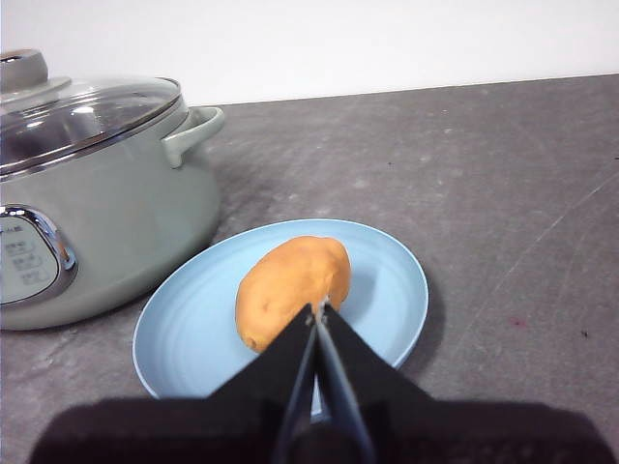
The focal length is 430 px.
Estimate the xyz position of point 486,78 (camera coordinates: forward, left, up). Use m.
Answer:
(0.704, -0.272, 0.244)

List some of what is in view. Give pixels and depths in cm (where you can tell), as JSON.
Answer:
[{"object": "steamer", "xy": [107, 222], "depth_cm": 31.1}, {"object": "golden-brown potato", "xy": [291, 291], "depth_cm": 26.3}, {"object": "glass lid", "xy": [78, 110]}, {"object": "light-blue plate", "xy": [387, 280], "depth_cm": 32.4}]

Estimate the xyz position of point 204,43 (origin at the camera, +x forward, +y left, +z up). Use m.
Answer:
(0.819, 0.211, 0.349)

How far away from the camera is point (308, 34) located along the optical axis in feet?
2.47

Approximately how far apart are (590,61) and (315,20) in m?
0.43

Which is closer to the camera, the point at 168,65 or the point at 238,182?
the point at 238,182

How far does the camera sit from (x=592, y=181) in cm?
40.4

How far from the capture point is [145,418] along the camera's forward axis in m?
0.05

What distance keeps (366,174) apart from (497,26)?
0.36 metres

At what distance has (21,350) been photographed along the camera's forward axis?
1.101ft

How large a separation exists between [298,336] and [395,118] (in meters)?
0.58

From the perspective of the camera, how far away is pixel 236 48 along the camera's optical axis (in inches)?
31.73

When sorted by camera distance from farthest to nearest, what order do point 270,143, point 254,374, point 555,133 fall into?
point 270,143 → point 555,133 → point 254,374

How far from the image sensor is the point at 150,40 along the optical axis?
0.84 metres

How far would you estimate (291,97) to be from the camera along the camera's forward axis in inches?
32.56

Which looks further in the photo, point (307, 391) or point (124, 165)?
point (124, 165)

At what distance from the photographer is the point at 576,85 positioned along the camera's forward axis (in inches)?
24.54

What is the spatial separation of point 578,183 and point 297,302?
0.30 metres
